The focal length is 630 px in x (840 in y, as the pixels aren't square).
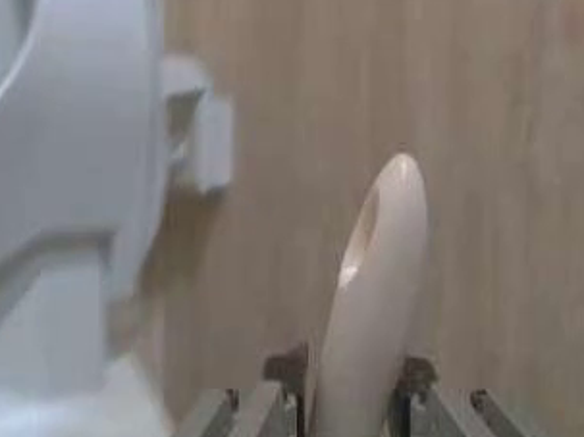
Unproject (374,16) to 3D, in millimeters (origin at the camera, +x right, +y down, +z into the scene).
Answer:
(94, -175, 716)

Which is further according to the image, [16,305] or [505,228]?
[505,228]

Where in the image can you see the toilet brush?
(376, 270)

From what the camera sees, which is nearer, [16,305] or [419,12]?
[16,305]

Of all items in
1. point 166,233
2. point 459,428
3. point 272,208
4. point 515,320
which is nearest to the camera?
point 459,428

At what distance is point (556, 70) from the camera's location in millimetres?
585

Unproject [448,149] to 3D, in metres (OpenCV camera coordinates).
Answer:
(0.165, -0.055, 0.659)

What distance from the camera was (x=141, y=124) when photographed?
46.5cm

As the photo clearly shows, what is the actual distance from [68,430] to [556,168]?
45.2cm

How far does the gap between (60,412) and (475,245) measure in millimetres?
409

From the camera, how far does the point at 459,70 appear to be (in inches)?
25.55

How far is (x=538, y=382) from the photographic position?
602mm

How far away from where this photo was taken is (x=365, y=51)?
0.724m

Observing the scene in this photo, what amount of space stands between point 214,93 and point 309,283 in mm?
257

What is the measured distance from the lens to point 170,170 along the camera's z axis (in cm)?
86.3

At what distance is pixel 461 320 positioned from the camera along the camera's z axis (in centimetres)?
65.2

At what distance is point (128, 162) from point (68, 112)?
0.053 meters

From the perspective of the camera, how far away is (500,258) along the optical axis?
0.624 m
